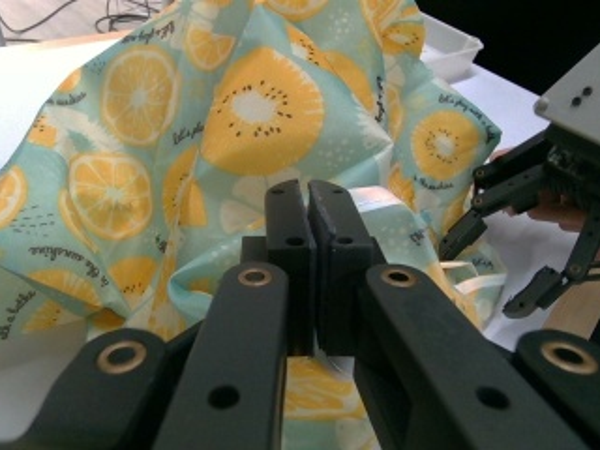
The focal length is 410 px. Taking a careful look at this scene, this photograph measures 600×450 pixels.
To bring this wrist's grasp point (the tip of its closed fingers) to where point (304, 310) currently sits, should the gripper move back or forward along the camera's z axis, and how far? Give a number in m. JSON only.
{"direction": "back", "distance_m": 0.021}

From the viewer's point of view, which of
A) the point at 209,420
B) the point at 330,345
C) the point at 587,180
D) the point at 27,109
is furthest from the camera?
the point at 27,109

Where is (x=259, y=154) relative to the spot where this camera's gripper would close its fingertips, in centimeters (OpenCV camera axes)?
(-1.3, -2.1, 4.0)

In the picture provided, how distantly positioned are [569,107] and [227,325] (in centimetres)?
24.6

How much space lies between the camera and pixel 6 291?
0.186 meters

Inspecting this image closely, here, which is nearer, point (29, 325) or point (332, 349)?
point (332, 349)

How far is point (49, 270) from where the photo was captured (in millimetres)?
165

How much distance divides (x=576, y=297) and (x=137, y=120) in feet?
1.176

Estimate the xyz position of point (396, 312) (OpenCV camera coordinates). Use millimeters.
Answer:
(16, 14, 68)

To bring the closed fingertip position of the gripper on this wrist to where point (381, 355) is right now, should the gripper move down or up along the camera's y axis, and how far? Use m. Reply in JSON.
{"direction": "down", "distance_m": 0.028}

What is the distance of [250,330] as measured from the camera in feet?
0.206

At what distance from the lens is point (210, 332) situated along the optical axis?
2.44 inches

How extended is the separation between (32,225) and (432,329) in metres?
0.165

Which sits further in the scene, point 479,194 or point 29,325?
point 479,194

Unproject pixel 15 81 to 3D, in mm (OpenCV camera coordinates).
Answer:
(-266, -135, 363)

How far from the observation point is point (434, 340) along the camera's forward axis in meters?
0.062

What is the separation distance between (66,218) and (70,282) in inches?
1.11

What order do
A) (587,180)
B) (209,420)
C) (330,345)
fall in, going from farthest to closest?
1. (587,180)
2. (330,345)
3. (209,420)

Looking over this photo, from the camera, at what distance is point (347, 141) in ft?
0.486

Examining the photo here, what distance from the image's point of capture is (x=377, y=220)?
0.135 meters

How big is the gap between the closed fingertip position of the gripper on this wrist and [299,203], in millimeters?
5

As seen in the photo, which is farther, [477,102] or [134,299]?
[477,102]

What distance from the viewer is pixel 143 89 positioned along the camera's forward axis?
202mm

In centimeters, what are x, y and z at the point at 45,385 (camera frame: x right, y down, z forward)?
(-13.1, 8.3, 20.1)

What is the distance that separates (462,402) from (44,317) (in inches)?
8.81

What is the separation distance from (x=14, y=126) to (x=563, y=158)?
1.344 feet

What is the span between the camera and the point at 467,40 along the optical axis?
579 millimetres
